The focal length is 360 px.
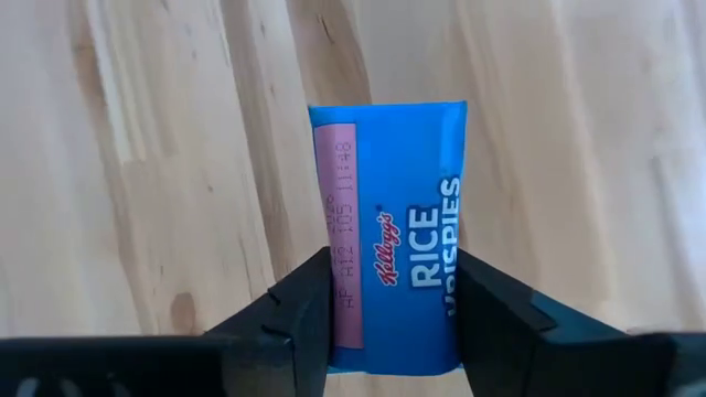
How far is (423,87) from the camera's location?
24.3cm

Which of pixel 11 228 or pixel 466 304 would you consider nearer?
pixel 466 304

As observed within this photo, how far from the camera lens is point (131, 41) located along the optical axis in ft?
0.79

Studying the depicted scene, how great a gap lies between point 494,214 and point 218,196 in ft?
0.61

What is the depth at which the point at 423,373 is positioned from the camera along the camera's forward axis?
88 millimetres

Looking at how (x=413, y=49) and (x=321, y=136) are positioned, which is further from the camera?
(x=413, y=49)

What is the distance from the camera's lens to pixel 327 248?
0.342ft

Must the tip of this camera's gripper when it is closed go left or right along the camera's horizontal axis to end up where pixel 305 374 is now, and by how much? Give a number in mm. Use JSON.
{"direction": "left", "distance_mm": 21}

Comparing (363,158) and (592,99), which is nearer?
(363,158)

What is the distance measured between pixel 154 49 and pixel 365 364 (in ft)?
0.83

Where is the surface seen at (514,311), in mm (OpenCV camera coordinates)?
(28, 21, 65)

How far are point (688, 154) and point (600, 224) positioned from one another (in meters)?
0.08

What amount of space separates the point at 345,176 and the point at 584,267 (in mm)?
228

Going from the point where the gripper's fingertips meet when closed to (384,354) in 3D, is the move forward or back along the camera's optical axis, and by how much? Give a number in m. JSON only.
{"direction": "back", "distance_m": 0.022}

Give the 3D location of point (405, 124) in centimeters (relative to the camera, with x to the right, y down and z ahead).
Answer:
(1.1, -1.8, 8.7)

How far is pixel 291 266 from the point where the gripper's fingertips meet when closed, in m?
0.15

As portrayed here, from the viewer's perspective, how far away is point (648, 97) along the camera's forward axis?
9.63 inches

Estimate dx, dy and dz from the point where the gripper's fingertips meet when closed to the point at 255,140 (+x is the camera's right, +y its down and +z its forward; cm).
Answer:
(-8.2, -5.8, 13.2)

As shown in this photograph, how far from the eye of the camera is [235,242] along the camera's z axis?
24.1 cm

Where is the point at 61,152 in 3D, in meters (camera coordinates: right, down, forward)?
(-0.203, -0.031, 0.240)

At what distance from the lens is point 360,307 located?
0.09 metres

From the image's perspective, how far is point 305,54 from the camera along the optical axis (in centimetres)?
24.2

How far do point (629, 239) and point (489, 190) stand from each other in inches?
4.07

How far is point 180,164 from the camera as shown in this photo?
9.48 inches

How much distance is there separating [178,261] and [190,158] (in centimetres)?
7.1
